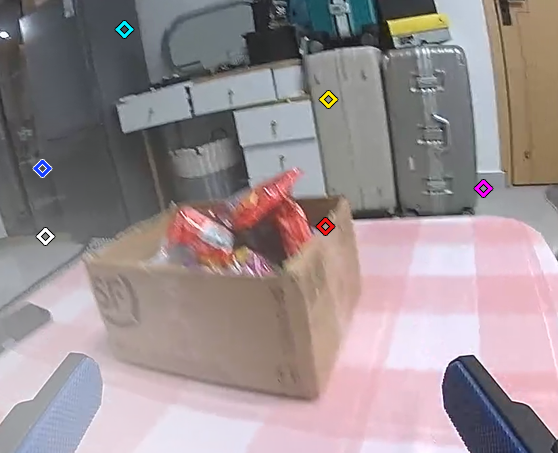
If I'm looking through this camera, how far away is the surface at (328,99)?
Approx. 1.64 meters.

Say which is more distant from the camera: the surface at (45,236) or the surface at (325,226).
The surface at (45,236).

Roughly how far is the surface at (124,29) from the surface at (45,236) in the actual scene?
Approx. 1.50 meters.

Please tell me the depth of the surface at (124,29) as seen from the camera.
Approx. 2.10 meters.

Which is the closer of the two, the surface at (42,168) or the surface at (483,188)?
The surface at (483,188).

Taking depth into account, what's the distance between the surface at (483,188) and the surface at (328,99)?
Approx. 0.99 meters.

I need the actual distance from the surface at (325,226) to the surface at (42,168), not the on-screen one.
Approx. 2.60 meters.

